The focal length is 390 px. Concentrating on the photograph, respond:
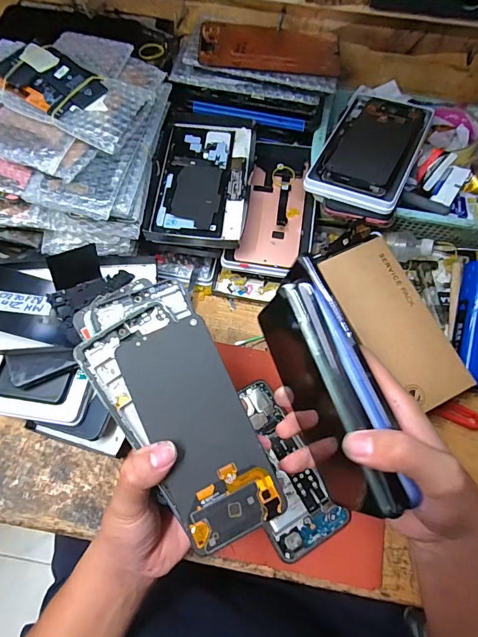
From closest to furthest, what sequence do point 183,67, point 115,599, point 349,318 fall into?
point 115,599 < point 349,318 < point 183,67

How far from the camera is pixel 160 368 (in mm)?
286

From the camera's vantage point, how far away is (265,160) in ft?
1.592

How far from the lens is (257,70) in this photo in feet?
1.393

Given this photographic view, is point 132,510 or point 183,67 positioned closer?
point 132,510

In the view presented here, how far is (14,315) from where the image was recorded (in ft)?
1.279

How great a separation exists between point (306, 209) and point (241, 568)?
384 millimetres

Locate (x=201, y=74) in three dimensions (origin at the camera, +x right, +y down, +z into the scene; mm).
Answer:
(-43, -277, 442)

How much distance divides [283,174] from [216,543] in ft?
1.313

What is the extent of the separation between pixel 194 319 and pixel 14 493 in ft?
0.877

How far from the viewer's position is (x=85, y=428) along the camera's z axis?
384 mm

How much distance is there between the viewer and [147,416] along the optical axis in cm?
27.9

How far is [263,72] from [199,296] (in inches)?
10.12

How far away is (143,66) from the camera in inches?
16.35

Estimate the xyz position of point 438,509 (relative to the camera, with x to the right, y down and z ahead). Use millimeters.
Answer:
(119, 114, 235)

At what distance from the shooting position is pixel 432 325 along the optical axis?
386 mm

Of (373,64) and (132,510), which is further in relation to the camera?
(373,64)

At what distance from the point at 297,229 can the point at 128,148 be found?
0.660 feet

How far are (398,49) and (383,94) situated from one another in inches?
1.91

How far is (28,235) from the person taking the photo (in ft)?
1.482

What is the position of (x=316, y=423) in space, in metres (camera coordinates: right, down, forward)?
(0.063, 0.085, 0.318)

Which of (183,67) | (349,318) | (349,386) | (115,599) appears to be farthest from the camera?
(183,67)

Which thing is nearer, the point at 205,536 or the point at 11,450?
the point at 205,536
